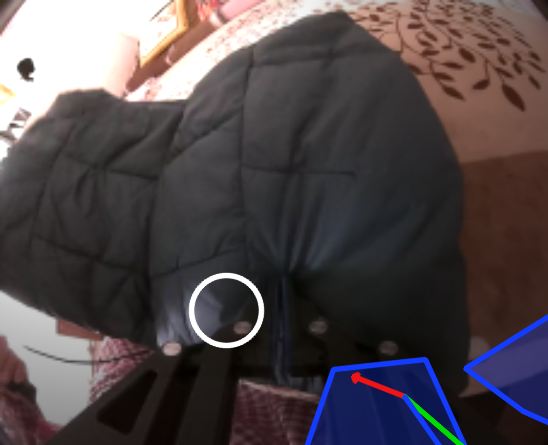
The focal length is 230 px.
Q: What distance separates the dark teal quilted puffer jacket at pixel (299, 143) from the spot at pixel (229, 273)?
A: about 8.6 cm
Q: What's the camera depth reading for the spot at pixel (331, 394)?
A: about 4.6 cm
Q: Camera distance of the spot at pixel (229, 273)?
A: about 12.3 cm
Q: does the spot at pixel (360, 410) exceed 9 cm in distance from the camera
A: no
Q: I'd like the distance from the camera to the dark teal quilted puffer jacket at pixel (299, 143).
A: about 12.7 cm
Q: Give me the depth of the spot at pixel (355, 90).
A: about 11.4 cm
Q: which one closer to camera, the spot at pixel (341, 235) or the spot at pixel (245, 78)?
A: the spot at pixel (341, 235)
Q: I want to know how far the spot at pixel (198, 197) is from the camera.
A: about 14.5 cm
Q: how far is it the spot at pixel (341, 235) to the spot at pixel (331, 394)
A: about 7.6 cm
